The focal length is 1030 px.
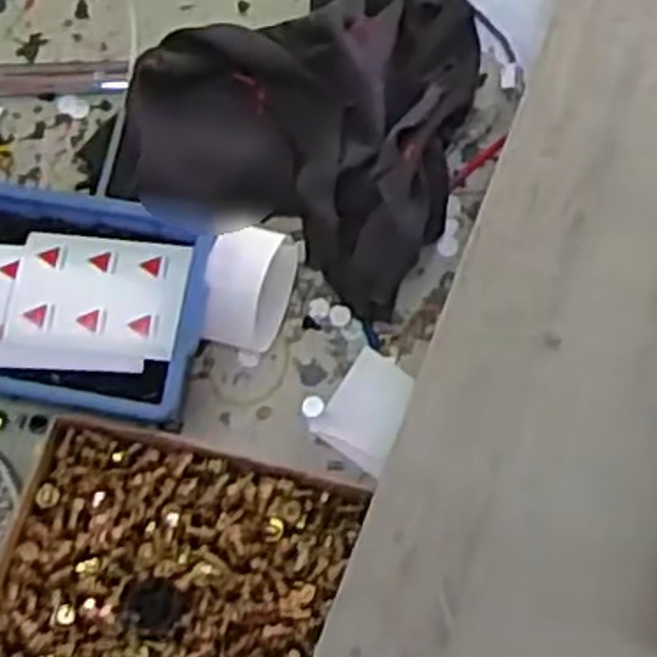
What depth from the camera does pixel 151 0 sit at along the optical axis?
56.9cm

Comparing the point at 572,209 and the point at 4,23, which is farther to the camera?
the point at 4,23

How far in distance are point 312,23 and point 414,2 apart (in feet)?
0.188

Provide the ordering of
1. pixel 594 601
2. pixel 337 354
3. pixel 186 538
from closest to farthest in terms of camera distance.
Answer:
pixel 594 601
pixel 186 538
pixel 337 354

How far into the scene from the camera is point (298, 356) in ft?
1.729

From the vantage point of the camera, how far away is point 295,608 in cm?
46.7

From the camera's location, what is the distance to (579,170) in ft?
1.512

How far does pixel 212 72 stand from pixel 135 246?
0.327ft

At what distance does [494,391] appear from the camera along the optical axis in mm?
443

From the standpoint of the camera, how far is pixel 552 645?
42.4 centimetres

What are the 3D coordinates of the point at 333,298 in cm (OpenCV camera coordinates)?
(0.3, -1.6, 53.2)

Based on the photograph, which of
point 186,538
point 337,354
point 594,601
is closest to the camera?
point 594,601

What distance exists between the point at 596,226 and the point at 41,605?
0.294m

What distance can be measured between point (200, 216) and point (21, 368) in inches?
4.32

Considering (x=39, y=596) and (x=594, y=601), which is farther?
(x=39, y=596)

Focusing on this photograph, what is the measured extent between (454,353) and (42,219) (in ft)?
0.702

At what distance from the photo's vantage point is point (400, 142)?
0.493 m

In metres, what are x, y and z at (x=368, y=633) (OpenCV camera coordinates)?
(0.017, 0.118, 0.422)

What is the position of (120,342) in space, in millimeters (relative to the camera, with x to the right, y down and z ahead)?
(-96, 5, 491)

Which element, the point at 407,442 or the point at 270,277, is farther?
the point at 270,277

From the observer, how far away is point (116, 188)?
55.0 cm

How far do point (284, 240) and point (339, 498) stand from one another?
0.123m

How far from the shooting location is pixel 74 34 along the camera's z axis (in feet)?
1.864
